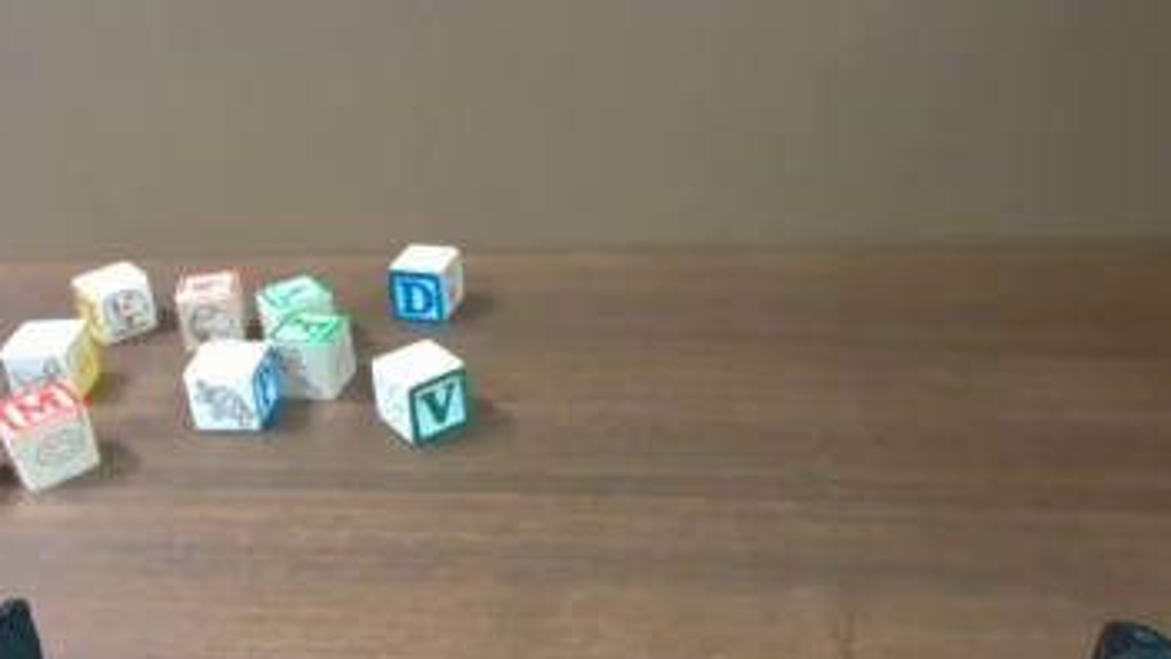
Which object, the green-faced cube at pixel (x=420, y=377) or the blue-edged cube at pixel (x=427, y=291), has more distance to the camera?
Answer: The blue-edged cube is deeper.
Please work out how wide the green-faced cube at pixel (x=420, y=377) is. A rough figure will do.
Answer: Roughly 39 millimeters.
If you stretched a string from the green-faced cube at pixel (x=420, y=377) straight to the blue-edged cube at pixel (x=427, y=291), how long would it be? A rough figure will do.
Answer: About 104 millimeters, straight-line.
